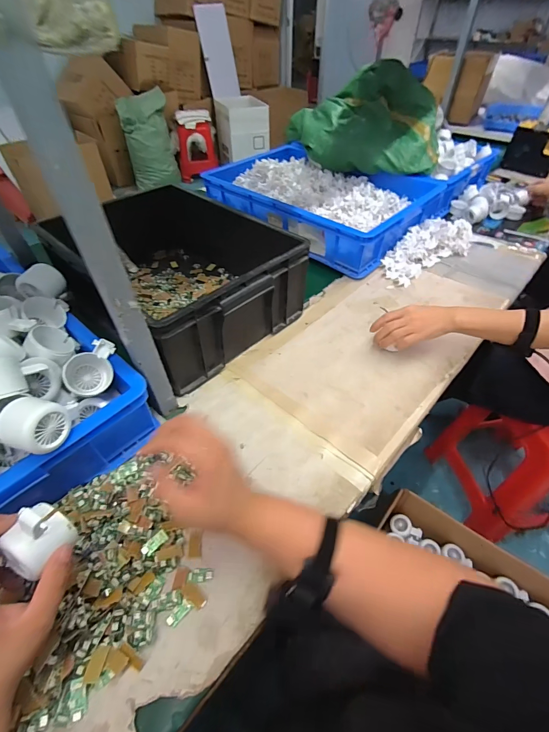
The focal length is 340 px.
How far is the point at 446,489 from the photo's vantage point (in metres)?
1.263

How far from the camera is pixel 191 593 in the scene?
1.323 feet

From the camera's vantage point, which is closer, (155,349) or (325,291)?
(155,349)

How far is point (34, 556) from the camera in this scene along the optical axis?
12.72 inches

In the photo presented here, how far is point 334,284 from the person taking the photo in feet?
2.745

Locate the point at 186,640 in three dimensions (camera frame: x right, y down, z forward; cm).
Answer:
(-9.6, 29.9, 37.5)

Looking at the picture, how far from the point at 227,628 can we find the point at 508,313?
625 millimetres

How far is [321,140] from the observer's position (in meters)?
1.029

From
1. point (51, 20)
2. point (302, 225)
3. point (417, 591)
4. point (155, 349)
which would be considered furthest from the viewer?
point (302, 225)

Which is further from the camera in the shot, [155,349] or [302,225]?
[302,225]

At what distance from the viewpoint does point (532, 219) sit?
115.3cm

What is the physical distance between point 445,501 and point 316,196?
112.9 cm

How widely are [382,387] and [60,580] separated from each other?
520 millimetres

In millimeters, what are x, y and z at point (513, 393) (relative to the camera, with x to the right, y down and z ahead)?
(592, 68, 854)

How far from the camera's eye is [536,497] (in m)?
0.865

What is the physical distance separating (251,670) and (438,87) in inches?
91.52

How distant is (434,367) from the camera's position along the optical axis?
651 mm

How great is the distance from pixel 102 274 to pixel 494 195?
1.235 m

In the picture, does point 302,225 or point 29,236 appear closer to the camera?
point 29,236

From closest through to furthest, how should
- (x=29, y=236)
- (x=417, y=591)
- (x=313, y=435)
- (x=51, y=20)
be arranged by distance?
(x=51, y=20), (x=417, y=591), (x=313, y=435), (x=29, y=236)

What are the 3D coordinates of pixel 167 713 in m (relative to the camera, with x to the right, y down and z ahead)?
(-0.106, 0.344, 0.340)

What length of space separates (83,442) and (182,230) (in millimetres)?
667

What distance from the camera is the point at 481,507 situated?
1.139 meters
